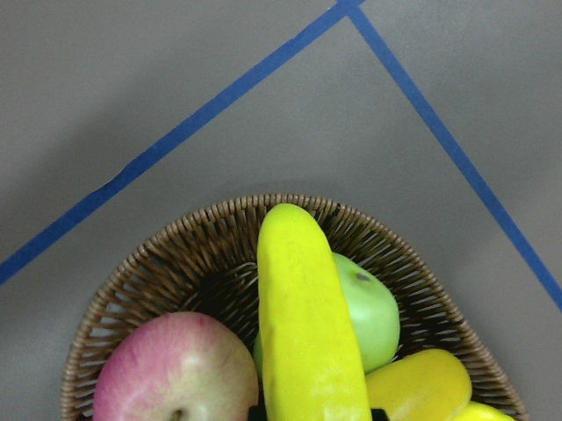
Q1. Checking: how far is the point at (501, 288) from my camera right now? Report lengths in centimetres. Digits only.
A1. 29.3

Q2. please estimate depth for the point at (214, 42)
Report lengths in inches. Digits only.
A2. 10.2

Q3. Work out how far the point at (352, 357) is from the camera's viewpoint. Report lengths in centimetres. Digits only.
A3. 14.2

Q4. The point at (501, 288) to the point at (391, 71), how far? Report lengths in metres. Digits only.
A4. 0.175

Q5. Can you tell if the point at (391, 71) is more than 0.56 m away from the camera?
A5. No

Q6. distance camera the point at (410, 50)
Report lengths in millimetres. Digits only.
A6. 275

